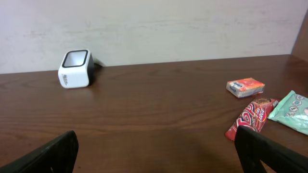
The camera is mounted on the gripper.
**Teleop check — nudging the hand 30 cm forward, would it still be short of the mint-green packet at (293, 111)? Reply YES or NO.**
NO

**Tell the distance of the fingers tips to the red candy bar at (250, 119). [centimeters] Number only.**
28.8

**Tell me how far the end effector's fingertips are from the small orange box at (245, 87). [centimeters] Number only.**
36.8

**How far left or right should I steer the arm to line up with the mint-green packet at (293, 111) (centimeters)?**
right 27.1

